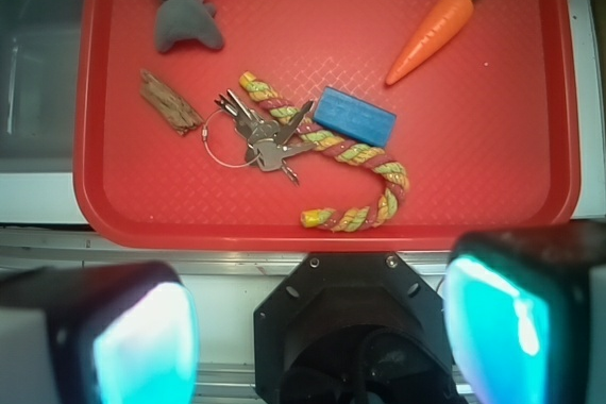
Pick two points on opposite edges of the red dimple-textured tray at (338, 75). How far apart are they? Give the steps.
Physical size ≈ 41.2 cm
Endpoints: (80, 75), (573, 75)
Size in the image = 573 − 80 = 493 px
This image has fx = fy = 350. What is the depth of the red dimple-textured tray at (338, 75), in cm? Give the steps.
Distance from the camera = focal length × physical size / size in the image = 350 × 41.2 / 493 = 29.2 cm
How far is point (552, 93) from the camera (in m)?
0.293
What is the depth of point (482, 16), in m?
0.302
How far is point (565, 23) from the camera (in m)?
0.286
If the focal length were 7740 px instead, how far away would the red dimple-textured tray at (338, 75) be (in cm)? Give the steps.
Distance from the camera = focal length × physical size / size in the image = 7740 × 41.2 / 493 = 646.8 cm
